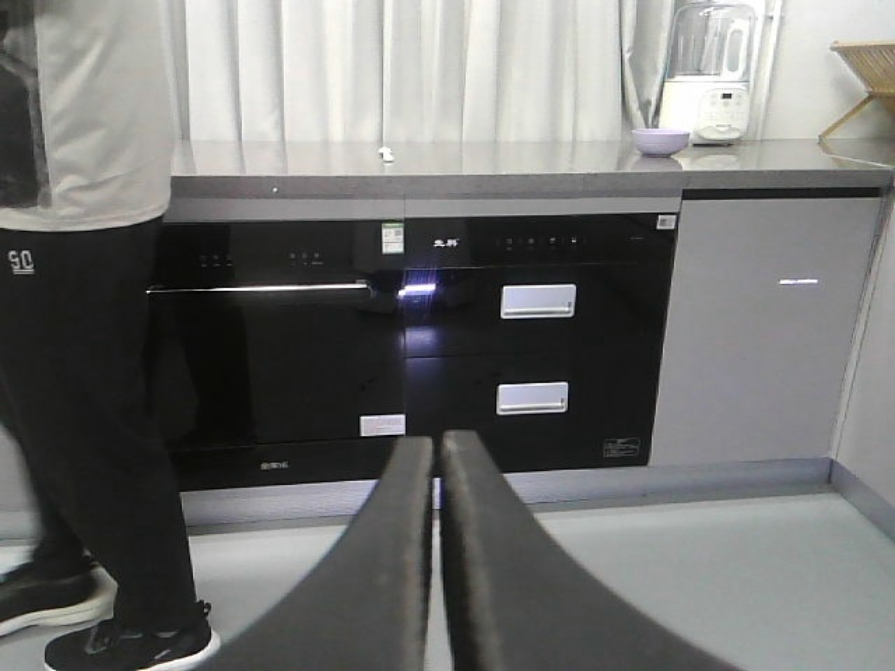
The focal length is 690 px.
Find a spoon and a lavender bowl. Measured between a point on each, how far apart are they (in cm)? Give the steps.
Spoon: at (388, 153), depth: about 166.6 cm
Lavender bowl: at (660, 140), depth: about 160.1 cm
Offset in the image plane: about 63.0 cm
Depth offset = 166.6 - 160.1 = 6.5 cm
Distance = sqrt(offset in the image plane^2 + depth offset^2) = sqrt(63.0^2 + 6.5^2) = 63.3 cm
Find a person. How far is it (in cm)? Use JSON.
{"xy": [84, 280], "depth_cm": 93.2}
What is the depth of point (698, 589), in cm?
145.1
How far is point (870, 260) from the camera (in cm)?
157.0
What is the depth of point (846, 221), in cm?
153.2
